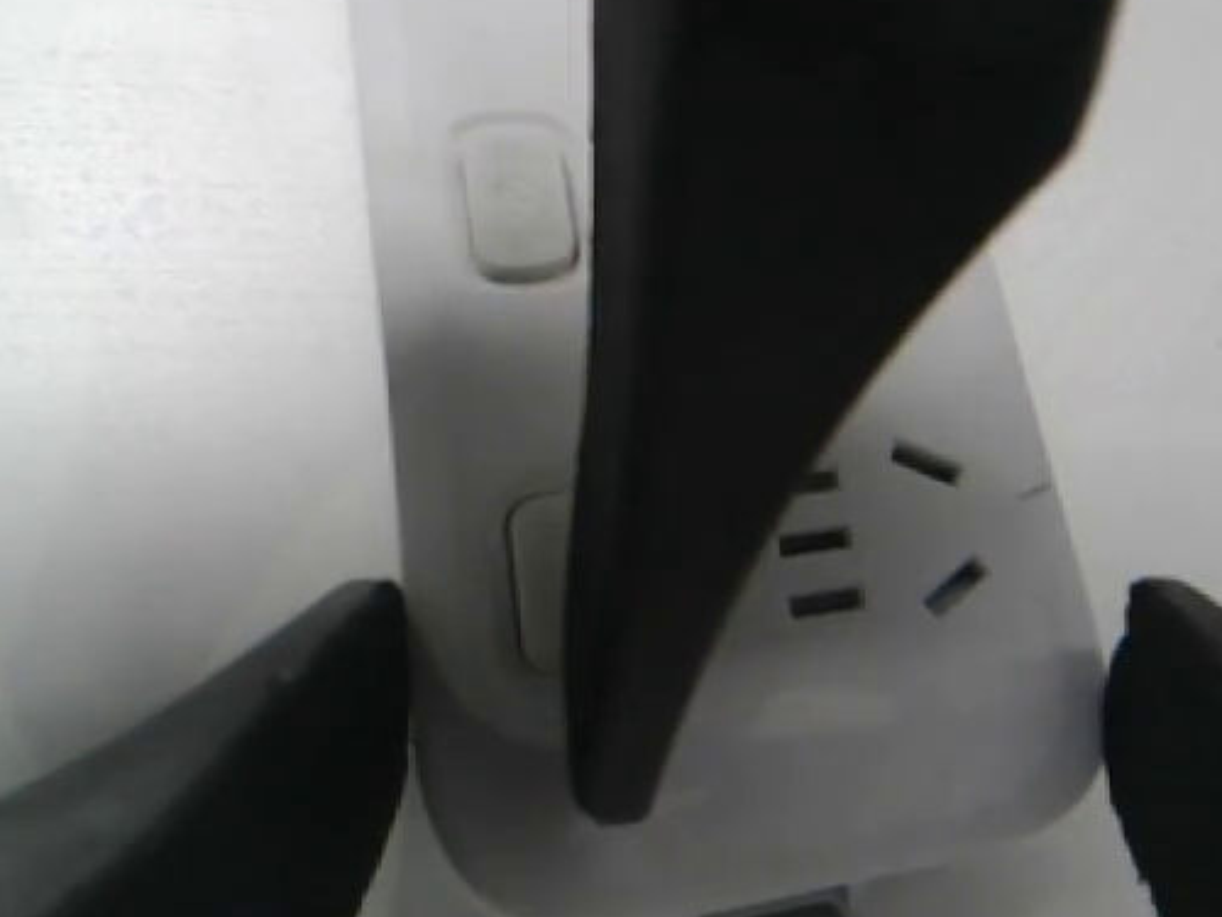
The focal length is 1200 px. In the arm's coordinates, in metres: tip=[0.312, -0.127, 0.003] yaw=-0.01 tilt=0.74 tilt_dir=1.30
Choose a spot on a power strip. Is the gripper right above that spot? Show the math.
Power strip: at (956, 700)
Spot straight below the gripper: (772, 719)
Error right in the image ~ 0.017 m
Error up in the image ~ 0.001 m
Image right, in the arm's axes = (cos(yaw), sin(yaw)) = (cos(-0.01), sin(-0.01)) = (1.000, -0.010)
Image up, in the arm's axes = (-sin(yaw), cos(yaw)) = (0.010, 1.000)
Move = error right * image right + error up * image up = 0.017 * (1.000, -0.010) + 0.001 * (0.010, 1.000) = (0.017, 0.001) m
Target = tip + move = (0.312, -0.127) + (0.017, 0.001) = (0.329, -0.126) m
Distance to move = sqrt(0.017**2 + 0.001**2) = 0.017 m
Lined up (within 0.02 m)? 0.017 < 0.02, so yes
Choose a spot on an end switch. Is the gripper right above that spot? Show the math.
End switch: at (534, 585)
Spot straight below the gripper: (772, 719)
Error right in the image ~ -0.024 m
Error up in the image ~ 0.012 m
Image right, in the arm's axes = (cos(yaw), sin(yaw)) = (cos(-0.01), sin(-0.01)) = (1.000, -0.010)
Image up, in the arm's axes = (-sin(yaw), cos(yaw)) = (0.010, 1.000)
Move = error right * image right + error up * image up = -0.024 * (1.000, -0.010) + 0.012 * (0.010, 1.000) = (-0.024, 0.012) m
Target = tip + move = (0.312, -0.127) + (-0.024, 0.012) = (0.288, -0.115) m
Distance to move = sqrt((-0.024)**2 + 0.012**2) = 0.027 m
Lined up (within 0.02 m)? 0.027 >= 0.02, so no
